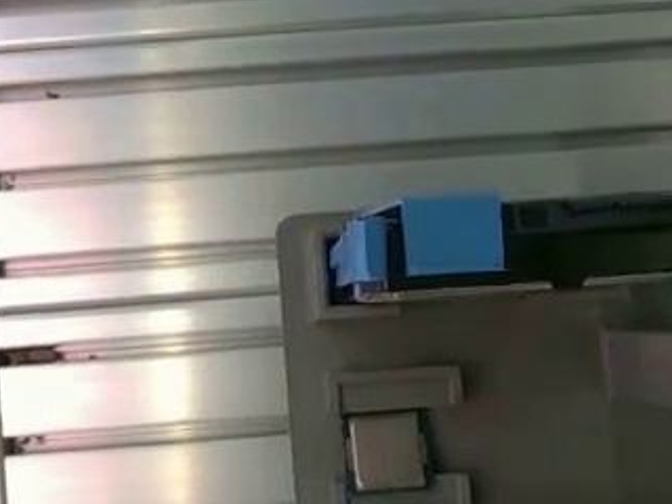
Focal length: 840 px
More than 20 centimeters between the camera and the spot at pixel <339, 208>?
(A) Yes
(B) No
A
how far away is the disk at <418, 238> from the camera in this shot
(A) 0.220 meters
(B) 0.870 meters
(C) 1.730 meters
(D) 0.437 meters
A
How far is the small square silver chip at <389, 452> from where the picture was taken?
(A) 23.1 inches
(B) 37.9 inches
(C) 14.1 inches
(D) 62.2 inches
C
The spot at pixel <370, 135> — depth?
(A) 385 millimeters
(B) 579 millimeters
A
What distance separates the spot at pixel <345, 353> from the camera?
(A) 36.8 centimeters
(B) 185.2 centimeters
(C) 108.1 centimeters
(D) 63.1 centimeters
A
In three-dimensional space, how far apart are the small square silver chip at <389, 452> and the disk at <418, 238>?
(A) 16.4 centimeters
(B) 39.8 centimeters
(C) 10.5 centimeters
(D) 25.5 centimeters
A
